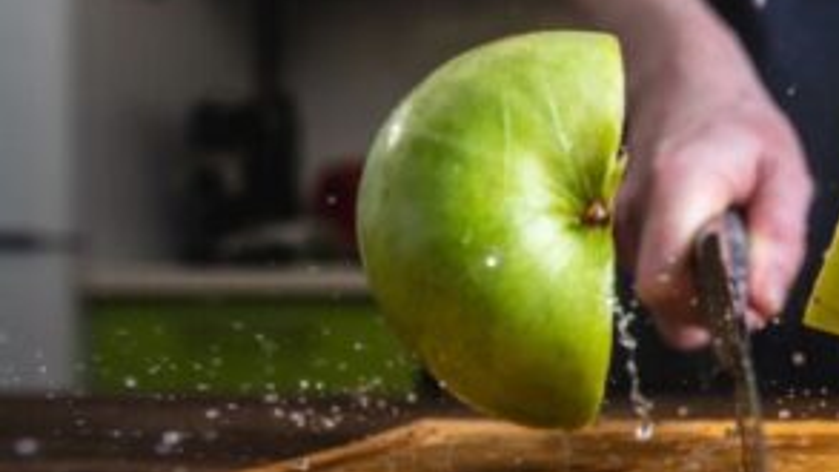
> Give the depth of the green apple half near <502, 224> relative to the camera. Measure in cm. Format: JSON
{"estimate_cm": 63.4}
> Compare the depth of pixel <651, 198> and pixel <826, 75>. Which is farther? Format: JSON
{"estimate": "pixel <826, 75>"}
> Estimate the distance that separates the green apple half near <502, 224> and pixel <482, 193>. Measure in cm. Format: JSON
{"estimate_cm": 0.8}
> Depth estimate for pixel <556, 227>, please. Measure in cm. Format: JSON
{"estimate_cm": 63.9}
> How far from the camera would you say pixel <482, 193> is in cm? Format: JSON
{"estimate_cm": 63.3}
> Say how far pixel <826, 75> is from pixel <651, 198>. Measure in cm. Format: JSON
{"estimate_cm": 22.2}
